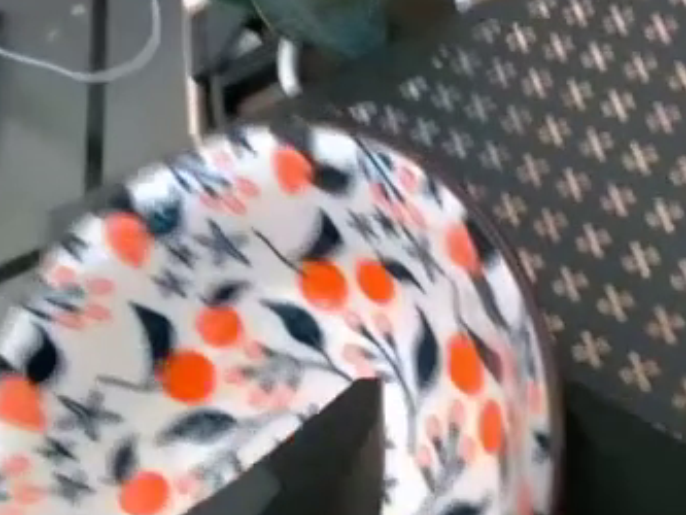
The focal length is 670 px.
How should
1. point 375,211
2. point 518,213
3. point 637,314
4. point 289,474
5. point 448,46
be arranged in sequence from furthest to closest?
point 448,46 > point 518,213 > point 637,314 > point 375,211 > point 289,474

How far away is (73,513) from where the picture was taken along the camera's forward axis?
0.120m

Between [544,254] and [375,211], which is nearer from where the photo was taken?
[375,211]

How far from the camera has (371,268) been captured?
0.112m

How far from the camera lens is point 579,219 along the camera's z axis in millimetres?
140

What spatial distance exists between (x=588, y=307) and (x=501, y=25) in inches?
3.17

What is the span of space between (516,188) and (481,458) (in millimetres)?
77

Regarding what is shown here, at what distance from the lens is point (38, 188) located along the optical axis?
2.070 metres

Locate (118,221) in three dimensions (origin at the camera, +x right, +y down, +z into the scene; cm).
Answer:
(-4.0, -0.6, 12.6)

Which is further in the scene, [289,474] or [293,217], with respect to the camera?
[293,217]

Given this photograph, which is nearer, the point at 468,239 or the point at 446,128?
the point at 468,239

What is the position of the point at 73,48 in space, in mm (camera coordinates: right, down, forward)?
(-869, -676, 2294)

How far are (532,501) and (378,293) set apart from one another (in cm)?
4.8

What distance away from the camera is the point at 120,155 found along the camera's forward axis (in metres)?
1.957

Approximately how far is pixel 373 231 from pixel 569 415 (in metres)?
0.041

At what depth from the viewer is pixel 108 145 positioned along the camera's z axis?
2001mm

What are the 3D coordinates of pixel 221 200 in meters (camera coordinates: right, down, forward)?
(-0.021, -0.010, 0.121)

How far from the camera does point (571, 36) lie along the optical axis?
0.522ft

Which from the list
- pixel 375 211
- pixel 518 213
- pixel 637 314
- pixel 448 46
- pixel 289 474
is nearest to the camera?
pixel 289 474

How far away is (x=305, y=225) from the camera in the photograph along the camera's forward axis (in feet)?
0.383

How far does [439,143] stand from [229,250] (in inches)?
2.64

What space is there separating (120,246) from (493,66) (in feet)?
0.326

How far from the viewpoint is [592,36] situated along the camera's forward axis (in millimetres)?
156
